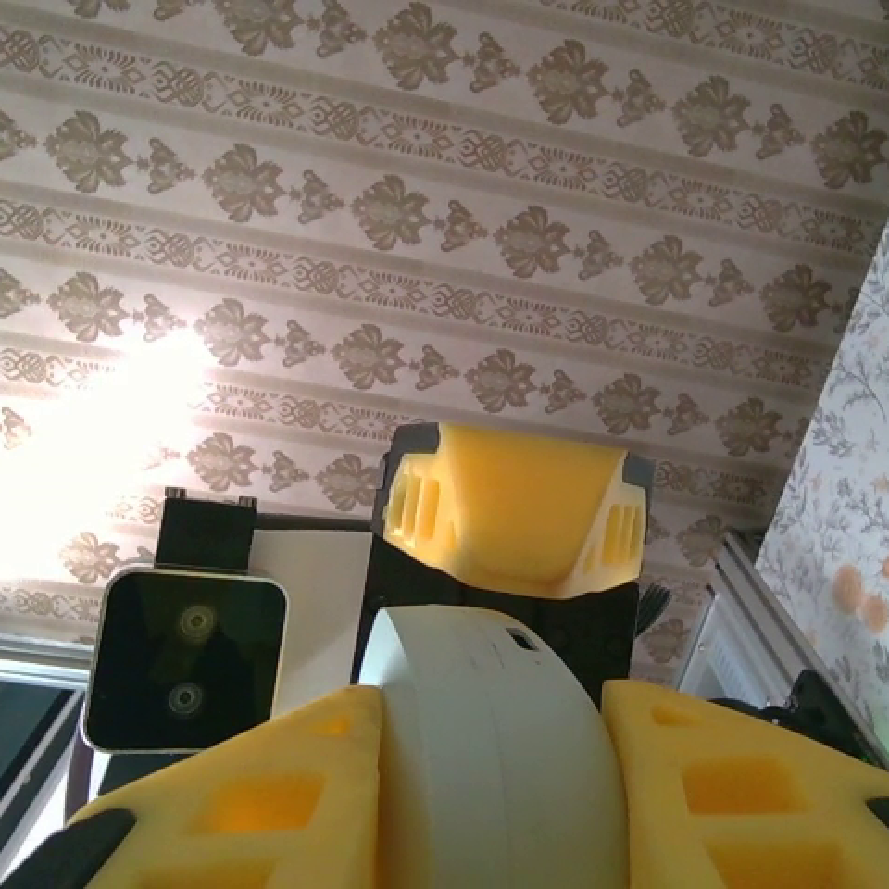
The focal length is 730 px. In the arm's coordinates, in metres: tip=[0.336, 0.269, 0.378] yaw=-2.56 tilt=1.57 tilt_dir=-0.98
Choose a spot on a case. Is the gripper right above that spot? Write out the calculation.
Case: at (484, 741)
Where the gripper would land: (498, 719)
Gap right in the image ≈ 0.011 m
Gap up in the image ≈ -0.014 m
Image right, in the arm's axes = (cos(yaw), sin(yaw)) = (cos(-2.56), sin(-2.56)) = (-0.836, -0.549)
Image up, in the arm's axes = (-sin(yaw), cos(yaw)) = (0.549, -0.836)
Move = gap right × image right + gap up × image up = 0.011 × (-0.836, -0.549) + (-0.014) × (0.549, -0.836) = (-0.017, 0.006) m
Goal = tip + move = (0.336, 0.269) + (-0.017, 0.006) = (0.319, 0.275) m
Distance to move = √((-0.017)² + 0.006²) = 0.018 m
Lined up (within 0.02 m)? 0.018 < 0.02, so yes
